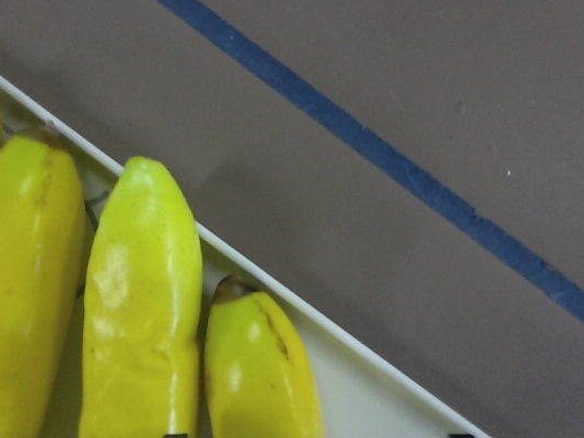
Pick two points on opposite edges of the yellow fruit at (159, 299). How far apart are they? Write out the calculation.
Physical size: about 3.4 cm
Edges: (85, 296), (200, 301)
Size in the image = sqrt((200 - 85)^2 + (301 - 296)^2) = 115 px
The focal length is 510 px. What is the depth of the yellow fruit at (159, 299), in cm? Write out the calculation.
Depth = focal length * physical size / size in the image = 510 * 3.4 / 115 = 15.1 cm
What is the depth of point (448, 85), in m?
0.195
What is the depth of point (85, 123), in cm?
19.4
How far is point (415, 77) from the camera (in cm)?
19.6
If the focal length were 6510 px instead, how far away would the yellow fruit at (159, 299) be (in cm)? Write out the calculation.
Depth = focal length * physical size / size in the image = 6510 * 3.4 / 115 = 192.5 cm
